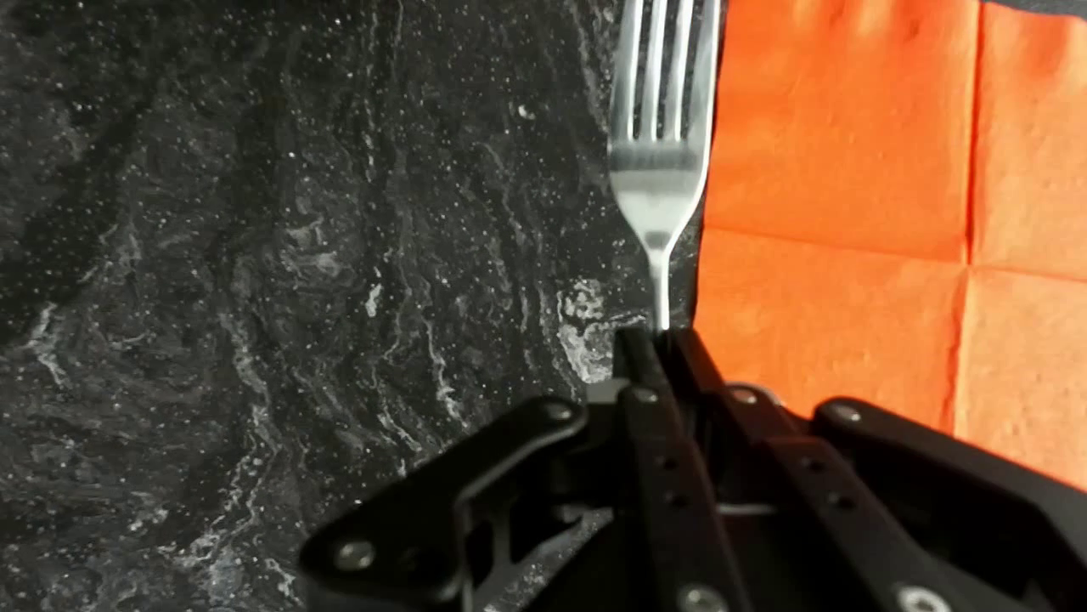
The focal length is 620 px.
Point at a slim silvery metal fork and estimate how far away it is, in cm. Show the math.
Pixel: (659, 179)
Edges: (609, 157), (708, 166)
Size in the image = sqrt((708 - 609)^2 + (166 - 157)^2) = 99 px
Real size ≈ 2.7 cm
Distance from the camera = focal length * real size / size in the image = 620 * 2.7 / 99 = 16.9 cm
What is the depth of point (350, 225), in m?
0.248
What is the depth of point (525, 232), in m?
0.257
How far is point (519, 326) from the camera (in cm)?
25.4
